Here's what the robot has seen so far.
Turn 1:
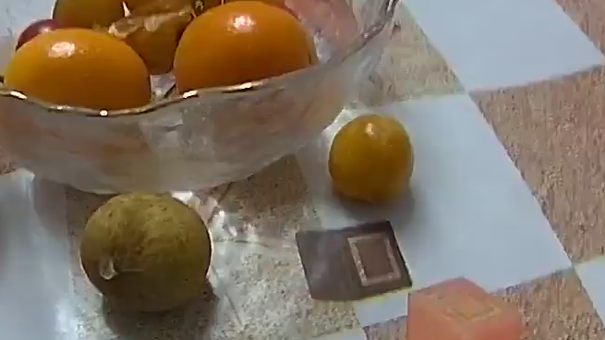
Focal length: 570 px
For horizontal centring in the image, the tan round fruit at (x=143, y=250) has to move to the right.
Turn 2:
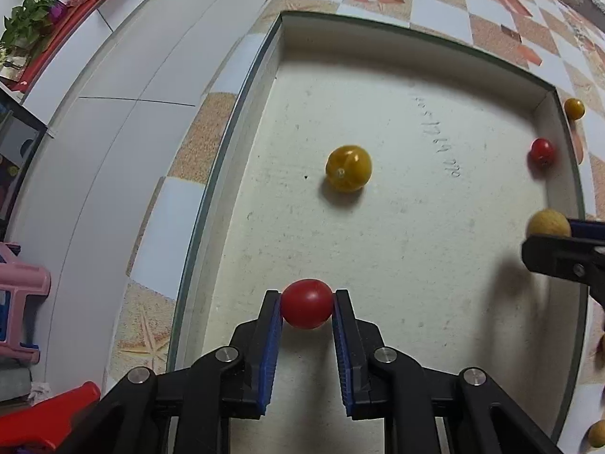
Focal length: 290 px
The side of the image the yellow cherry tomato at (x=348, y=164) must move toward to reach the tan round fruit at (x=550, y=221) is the right.
